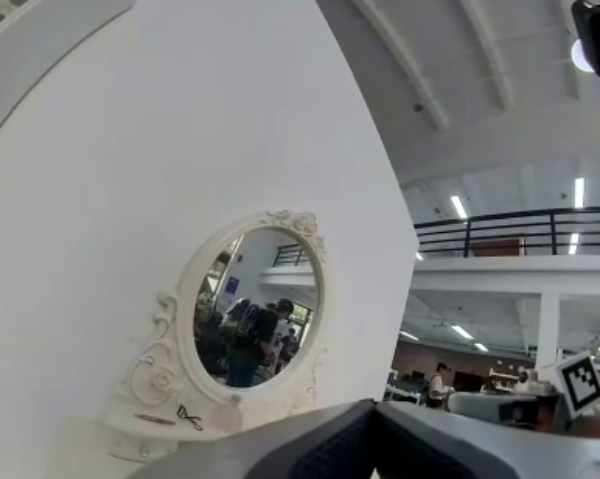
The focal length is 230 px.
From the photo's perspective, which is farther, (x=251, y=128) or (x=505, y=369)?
(x=505, y=369)

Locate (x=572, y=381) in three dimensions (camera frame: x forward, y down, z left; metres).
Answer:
(0.112, 0.144, -0.289)

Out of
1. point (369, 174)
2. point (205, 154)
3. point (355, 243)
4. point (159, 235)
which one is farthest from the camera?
point (369, 174)

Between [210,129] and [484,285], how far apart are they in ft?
10.000

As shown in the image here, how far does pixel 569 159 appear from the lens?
89.58 inches

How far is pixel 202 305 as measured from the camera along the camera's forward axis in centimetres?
68.0

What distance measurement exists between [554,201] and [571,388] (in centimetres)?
579.5

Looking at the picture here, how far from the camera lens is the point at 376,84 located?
428.3cm

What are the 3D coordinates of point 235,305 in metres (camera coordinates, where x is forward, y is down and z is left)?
(0.738, 0.201, 0.209)

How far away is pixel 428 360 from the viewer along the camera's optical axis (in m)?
5.474

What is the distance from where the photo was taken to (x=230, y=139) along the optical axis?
0.792 m

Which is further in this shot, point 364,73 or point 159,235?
point 364,73

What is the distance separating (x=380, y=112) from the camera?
470.4 cm

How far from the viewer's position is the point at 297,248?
90.6cm

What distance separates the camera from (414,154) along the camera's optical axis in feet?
15.524

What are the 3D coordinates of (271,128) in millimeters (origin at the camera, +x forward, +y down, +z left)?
(881, -409, 116)

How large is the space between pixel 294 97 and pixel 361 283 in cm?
86.6

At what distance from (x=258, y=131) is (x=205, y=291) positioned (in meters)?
0.564

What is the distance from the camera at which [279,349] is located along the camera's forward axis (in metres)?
0.798

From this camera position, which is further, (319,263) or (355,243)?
(355,243)

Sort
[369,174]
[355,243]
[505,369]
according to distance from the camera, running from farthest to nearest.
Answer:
[505,369], [369,174], [355,243]

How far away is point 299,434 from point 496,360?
23.943 ft

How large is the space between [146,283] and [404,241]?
1.302 meters
